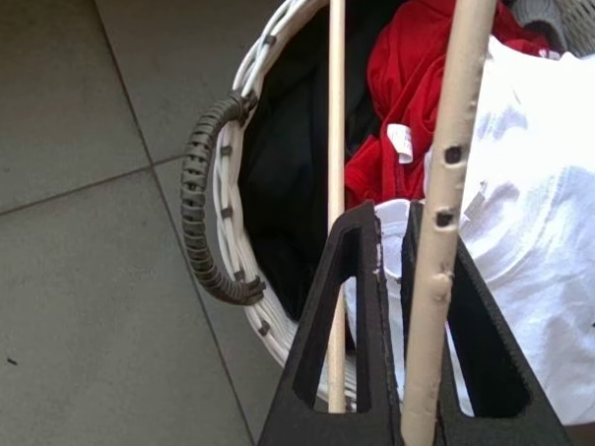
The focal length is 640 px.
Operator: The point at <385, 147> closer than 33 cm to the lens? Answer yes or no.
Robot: No
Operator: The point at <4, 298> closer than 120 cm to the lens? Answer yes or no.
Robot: Yes
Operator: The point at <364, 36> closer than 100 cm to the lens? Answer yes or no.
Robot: Yes
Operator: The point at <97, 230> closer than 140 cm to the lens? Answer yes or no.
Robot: Yes
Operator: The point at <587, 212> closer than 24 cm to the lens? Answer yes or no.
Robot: No
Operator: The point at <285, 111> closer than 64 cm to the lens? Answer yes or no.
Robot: Yes
